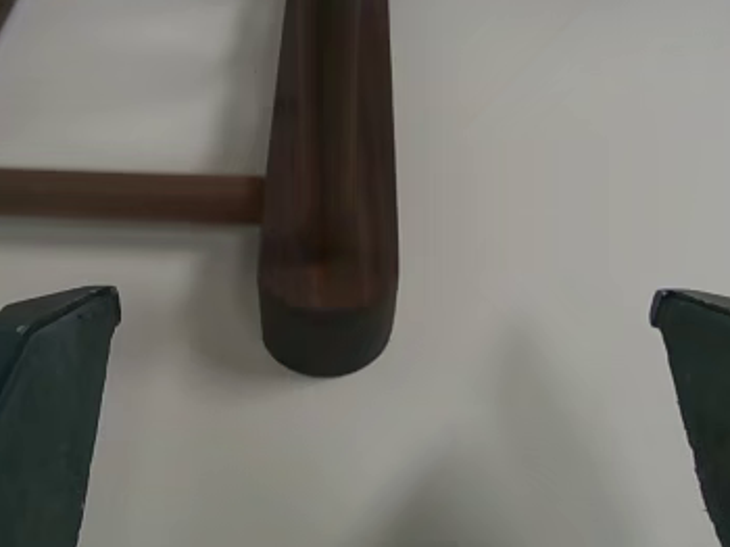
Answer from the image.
In this image, the depth of pixel (203, 222) is roughly 154mm.
From the lens, pixel (192, 452) is about 128mm away.
In terms of distance to the camera, between pixel (169, 72) and pixel (512, 364) the larger belongs to pixel (169, 72).
Along the camera's viewing axis, pixel (103, 124) is 179mm out.
The extra depth of pixel (326, 435) over pixel (71, 391) is 44mm.
The Euclidean distance from pixel (71, 391) to pixel (512, 364) measures 77mm.
